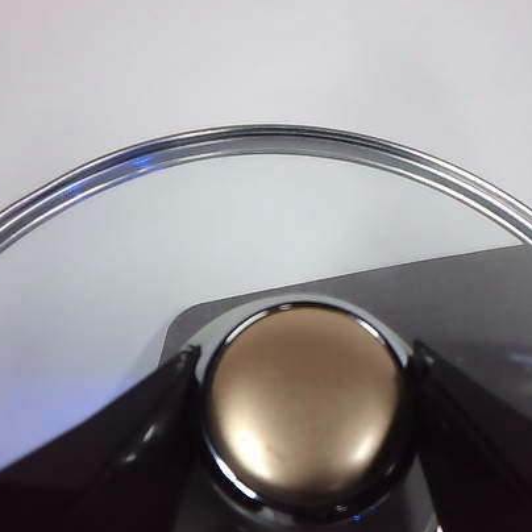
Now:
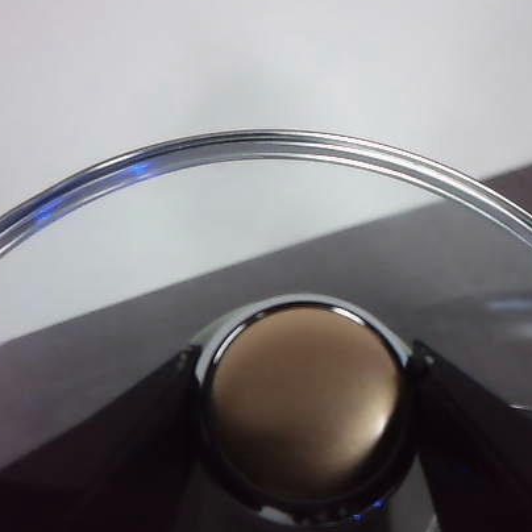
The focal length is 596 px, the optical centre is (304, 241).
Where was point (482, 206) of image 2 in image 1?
moved
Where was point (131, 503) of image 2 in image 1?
on the gripper
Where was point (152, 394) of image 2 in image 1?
on the gripper
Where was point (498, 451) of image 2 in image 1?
on the gripper
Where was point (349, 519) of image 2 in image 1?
on the gripper
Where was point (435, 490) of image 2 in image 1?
on the gripper
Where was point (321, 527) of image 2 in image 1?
on the gripper
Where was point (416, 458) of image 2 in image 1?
on the gripper
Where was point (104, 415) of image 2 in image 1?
on the gripper
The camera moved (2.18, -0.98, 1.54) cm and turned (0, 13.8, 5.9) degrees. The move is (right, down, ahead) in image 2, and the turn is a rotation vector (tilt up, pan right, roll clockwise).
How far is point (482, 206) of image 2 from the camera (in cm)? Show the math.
Match in image 1: it moved, so can't triangulate
Depth ~ 17.5 cm
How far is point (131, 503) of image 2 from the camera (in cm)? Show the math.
Match in image 1: it moves with the camera, so can't triangulate
Depth ~ 9.0 cm
